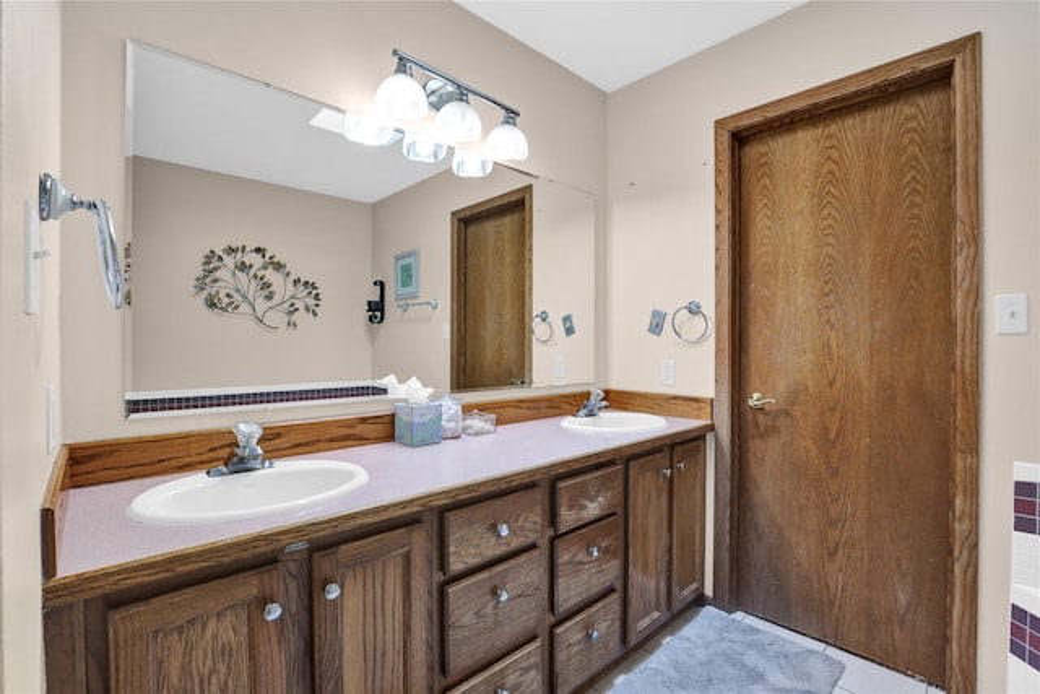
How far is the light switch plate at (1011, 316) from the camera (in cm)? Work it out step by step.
Opposite edges: (1011, 293), (1011, 335)
Actual span ≈ 11.9 cm
Span in the image = 335 − 293 = 42 px
Focal length ≈ 490 px
Depth = focal length × actual span / span in the image = 490 × 11.9 / 42 = 138.8 cm
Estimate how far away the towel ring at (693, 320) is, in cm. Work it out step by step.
Opposite edges: (691, 300), (691, 345)
Actual span ≈ 19.4 cm
Span in the image = 345 − 300 = 45 px
Depth = focal length × actual span / span in the image = 490 × 19.4 / 45 = 211.2 cm
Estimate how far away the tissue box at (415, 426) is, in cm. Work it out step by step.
Opposite edges: (394, 424), (442, 425)
Actual span ≈ 15.8 cm
Span in the image = √((442 − 394)² + (425 − 424)²) = 48 px
Depth = focal length × actual span / span in the image = 490 × 15.8 / 48 = 161.3 cm
